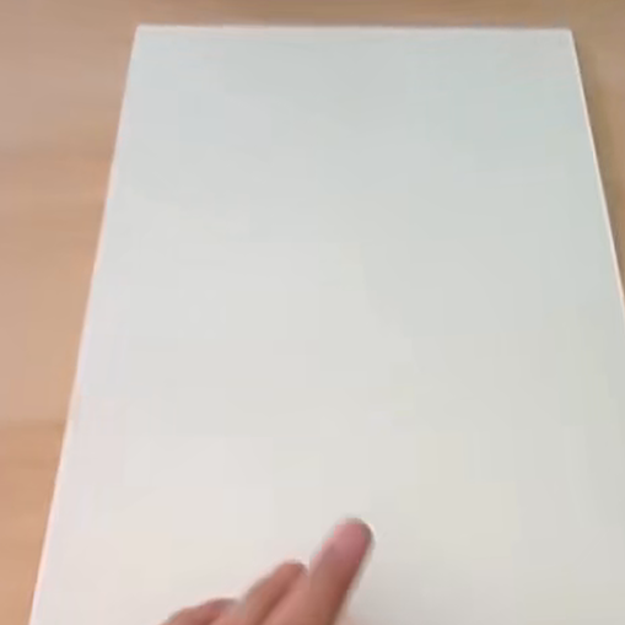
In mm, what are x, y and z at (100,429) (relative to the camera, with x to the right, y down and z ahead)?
(-92, 50, 406)

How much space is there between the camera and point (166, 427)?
41.5cm

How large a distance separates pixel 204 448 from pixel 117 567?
0.062 meters

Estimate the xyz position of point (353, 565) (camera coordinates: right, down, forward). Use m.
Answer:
(0.015, 0.091, 0.335)

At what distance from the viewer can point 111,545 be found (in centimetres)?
39.3

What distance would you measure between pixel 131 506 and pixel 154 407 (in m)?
0.043

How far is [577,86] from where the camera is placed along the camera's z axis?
20.30 inches

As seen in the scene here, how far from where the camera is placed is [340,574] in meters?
0.331

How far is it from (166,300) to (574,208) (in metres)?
0.217

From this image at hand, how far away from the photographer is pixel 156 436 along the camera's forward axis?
41.2 centimetres

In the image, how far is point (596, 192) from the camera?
1.573ft

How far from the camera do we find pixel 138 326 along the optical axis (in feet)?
1.399

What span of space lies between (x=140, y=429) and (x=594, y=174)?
0.885 feet

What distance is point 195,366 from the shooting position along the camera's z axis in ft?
1.406

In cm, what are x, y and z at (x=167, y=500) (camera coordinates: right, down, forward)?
(-6.3, 8.1, 40.9)

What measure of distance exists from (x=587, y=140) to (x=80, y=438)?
0.306 m

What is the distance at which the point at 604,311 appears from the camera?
0.445 meters

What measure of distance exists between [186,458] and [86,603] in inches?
2.80
